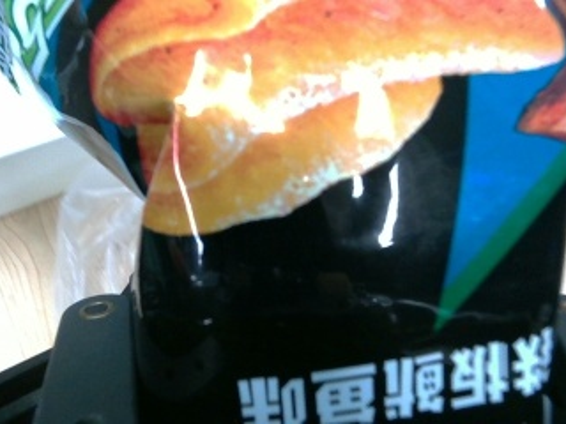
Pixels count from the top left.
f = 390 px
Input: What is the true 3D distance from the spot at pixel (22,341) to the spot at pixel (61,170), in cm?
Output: 10.3 cm.
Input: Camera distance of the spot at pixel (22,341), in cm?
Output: 22.1 cm.
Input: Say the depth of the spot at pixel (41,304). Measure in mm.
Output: 230 mm.
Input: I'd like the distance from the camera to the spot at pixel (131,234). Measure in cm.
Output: 25.2 cm.
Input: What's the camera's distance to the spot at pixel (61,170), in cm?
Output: 22.9 cm.
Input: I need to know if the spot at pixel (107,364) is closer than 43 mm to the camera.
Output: No.
